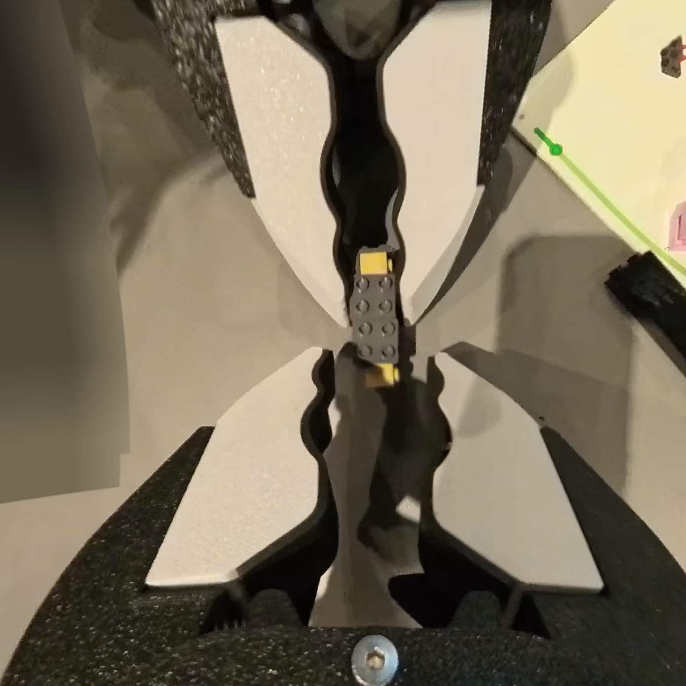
Which would the camera see as farther away: pixel (414, 624) or pixel (566, 106)? It's pixel (566, 106).
I'd like the distance from the camera to pixel (272, 646). No need to be exact. I'd estimate 2 in.
Give me the difference in range between pixel (308, 34) and pixel (493, 476), the first being farther. No need to be exact. That's about 2 in.
Compute the depth of pixel (200, 299) in camera coordinates. No need to be exact. 7 in.
How far is pixel (308, 34) from pixel (535, 261)? No need to be exact. 4 in
Depth reading at pixel (535, 261)? No need to be exact. 6 in, roughly.
